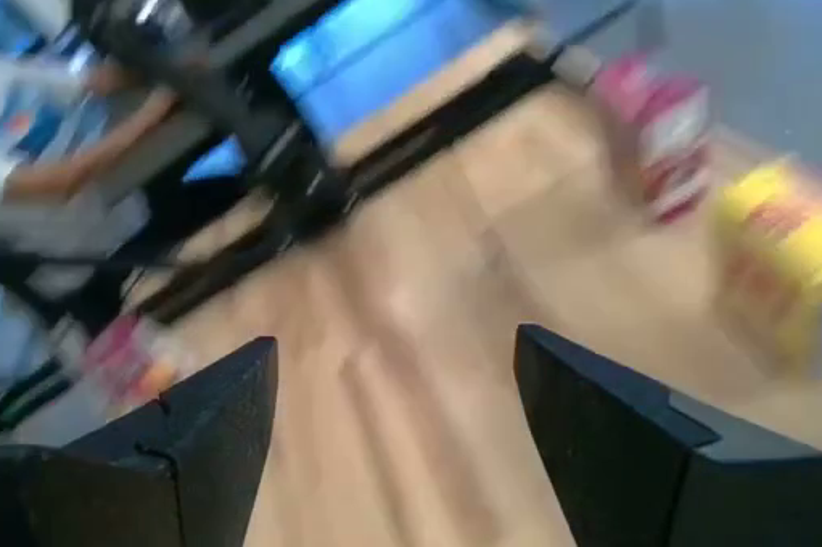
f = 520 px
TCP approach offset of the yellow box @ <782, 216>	16.3 cm
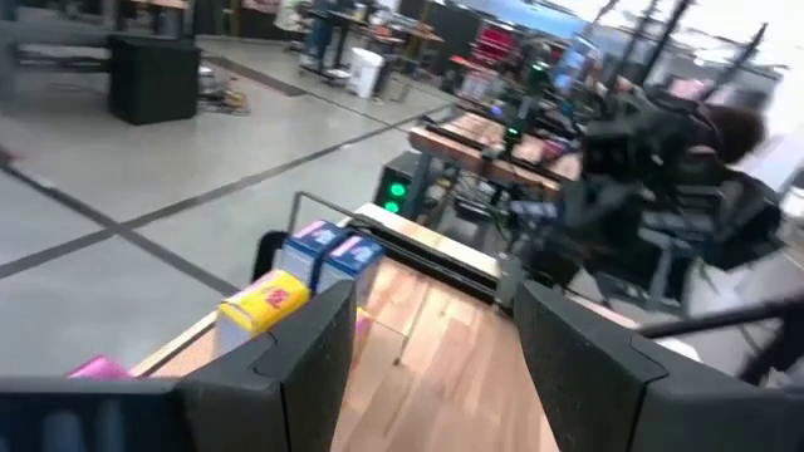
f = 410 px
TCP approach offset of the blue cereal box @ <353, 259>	30.8 cm
